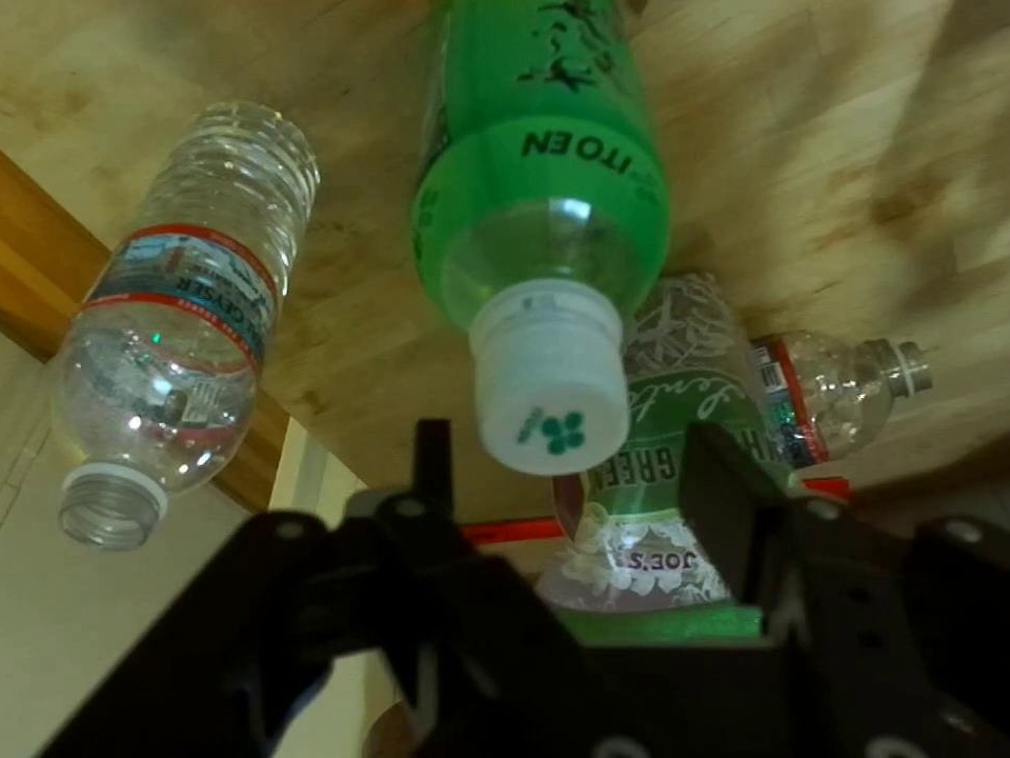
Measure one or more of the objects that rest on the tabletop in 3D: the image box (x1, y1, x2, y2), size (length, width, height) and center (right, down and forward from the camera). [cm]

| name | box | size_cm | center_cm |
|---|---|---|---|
| clear plastic water bottle | [52, 103, 319, 550] | [5.7, 3.9, 19.3] | [-10.6, -3.7, 26.4] |

